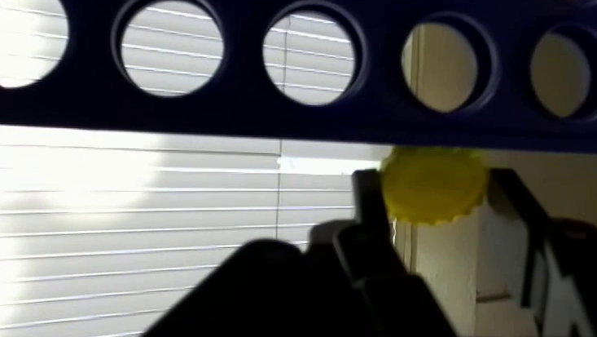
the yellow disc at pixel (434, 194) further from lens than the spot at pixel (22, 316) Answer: No.
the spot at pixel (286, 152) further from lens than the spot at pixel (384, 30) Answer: Yes.
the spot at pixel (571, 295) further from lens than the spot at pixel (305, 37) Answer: No.
